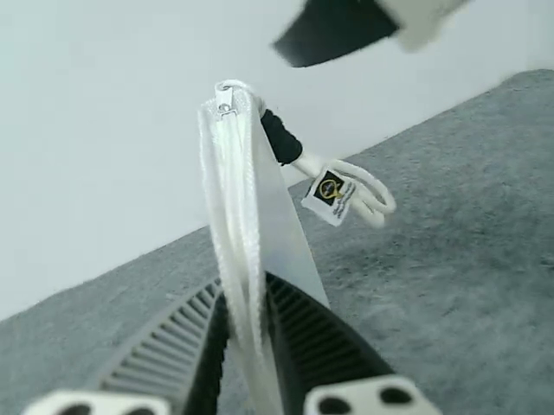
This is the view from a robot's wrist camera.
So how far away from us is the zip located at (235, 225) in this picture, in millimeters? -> The camera is 128 mm from the zip located at (235, 225).
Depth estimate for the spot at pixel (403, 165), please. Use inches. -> The spot at pixel (403, 165) sits about 17.0 in away.
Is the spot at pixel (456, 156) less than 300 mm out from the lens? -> No
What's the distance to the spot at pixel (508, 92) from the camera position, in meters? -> I'd say 0.532 m.
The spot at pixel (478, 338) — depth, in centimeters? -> I'd estimate 25.2 cm.
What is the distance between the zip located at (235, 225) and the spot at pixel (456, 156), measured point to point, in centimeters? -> ~36.0 cm
